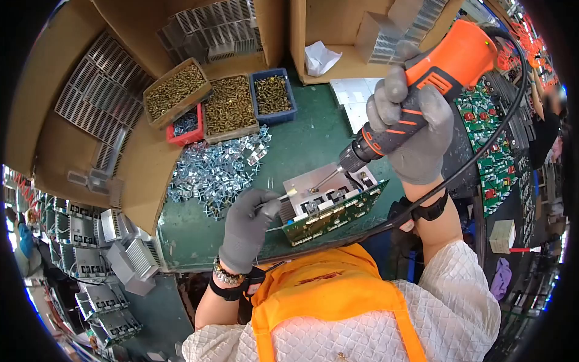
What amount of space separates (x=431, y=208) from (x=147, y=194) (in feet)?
2.261

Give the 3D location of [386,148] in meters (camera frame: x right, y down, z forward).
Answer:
(0.099, -0.033, 0.173)

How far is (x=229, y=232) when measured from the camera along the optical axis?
26.9 centimetres

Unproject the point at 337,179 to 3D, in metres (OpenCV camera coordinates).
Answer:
(0.084, -0.003, 0.320)

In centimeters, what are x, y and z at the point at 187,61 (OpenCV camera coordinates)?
(-27.4, -31.5, 37.1)

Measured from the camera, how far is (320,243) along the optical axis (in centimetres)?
40.4

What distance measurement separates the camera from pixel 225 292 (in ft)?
0.880

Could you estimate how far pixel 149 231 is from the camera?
1.257 feet

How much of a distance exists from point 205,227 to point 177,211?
89mm

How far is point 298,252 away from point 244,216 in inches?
7.68

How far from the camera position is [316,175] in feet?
1.082

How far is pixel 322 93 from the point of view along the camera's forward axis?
472 millimetres

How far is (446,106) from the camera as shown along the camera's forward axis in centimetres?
9.8

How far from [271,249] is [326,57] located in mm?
547

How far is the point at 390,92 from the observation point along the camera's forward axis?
0.124 m

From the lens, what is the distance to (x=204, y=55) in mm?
444

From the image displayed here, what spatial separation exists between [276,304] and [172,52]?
645 mm
